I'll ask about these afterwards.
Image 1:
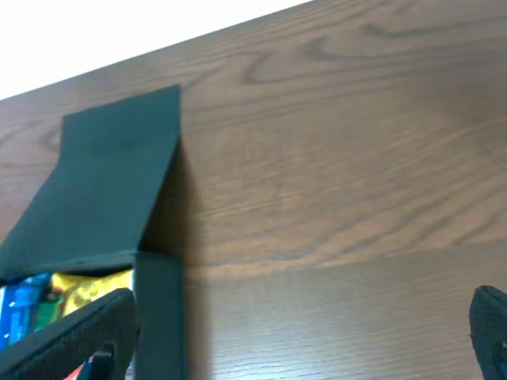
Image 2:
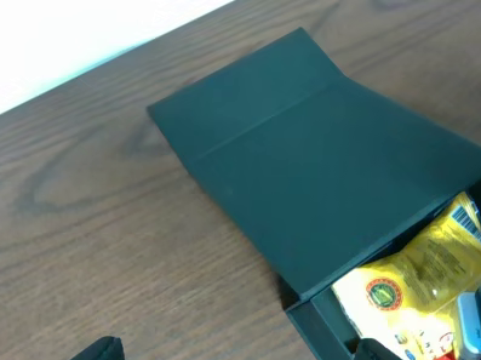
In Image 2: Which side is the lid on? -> right
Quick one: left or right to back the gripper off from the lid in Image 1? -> right
